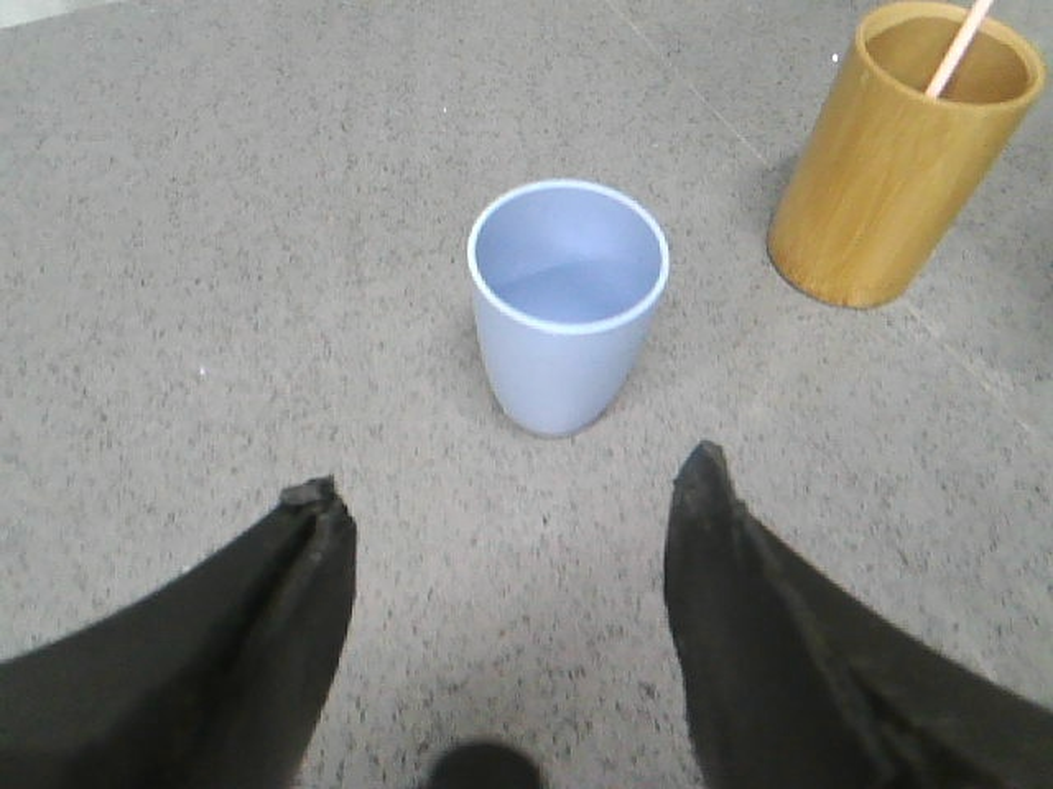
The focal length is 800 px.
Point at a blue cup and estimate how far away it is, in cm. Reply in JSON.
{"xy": [568, 258], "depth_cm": 35.8}
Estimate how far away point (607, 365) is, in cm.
32.1
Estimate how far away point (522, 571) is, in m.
0.347
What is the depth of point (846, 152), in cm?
37.5
